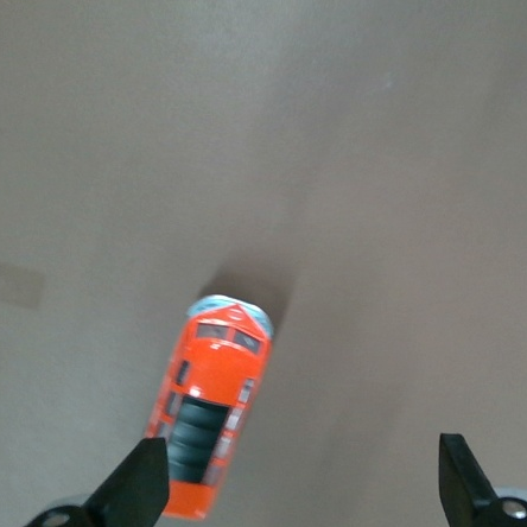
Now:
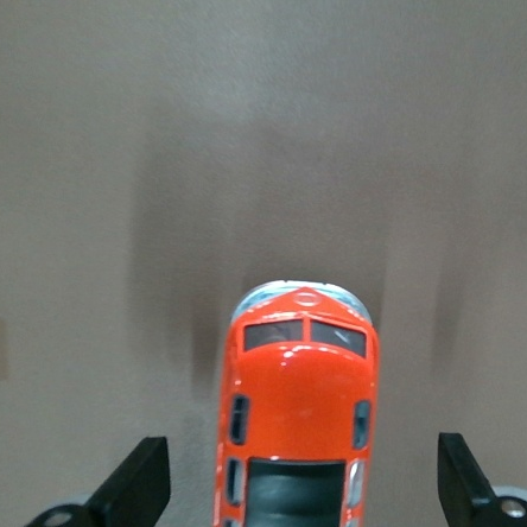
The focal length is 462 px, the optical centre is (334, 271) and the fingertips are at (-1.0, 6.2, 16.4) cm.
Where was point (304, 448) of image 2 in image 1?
[212, 395]
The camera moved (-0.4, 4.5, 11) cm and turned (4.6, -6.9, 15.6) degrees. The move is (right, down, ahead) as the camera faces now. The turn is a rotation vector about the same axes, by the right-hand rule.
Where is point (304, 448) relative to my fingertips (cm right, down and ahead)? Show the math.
In image 1: (212, 395)
Lens distortion: small
Corrected for the turn = (212, 395) rotated by (-4.6, 6.9, -15.6) degrees = (310, 454)
Disparity in x = 310 - 304 = 6 px, too small to triangulate
Depth by eye ~ 12.4 cm
Right of the camera = (x - centre x) * depth / focal length = (304 - 334) * 12.4 / 462 = -0.8 cm
Down from the camera = (y - centre y) * depth / focal length = (448 - 271) * 12.4 / 462 = 4.8 cm
Offset = (right, down, depth) - fingertips = (-0.8, 4.8, 12.4) - (-1.0, 6.2, 16.4) = (0.2, -1.4, -4.0) cm
Would the fingertips close on that exact spot? maybe
